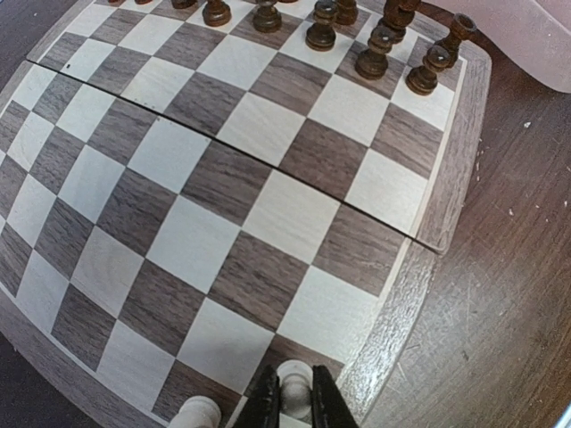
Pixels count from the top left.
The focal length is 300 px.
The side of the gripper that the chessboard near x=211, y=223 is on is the left.
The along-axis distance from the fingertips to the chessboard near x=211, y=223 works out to 4.3cm.
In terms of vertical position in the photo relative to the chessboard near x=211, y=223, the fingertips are further down.
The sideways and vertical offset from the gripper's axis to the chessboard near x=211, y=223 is 3.5cm to the left and 3.8cm up.
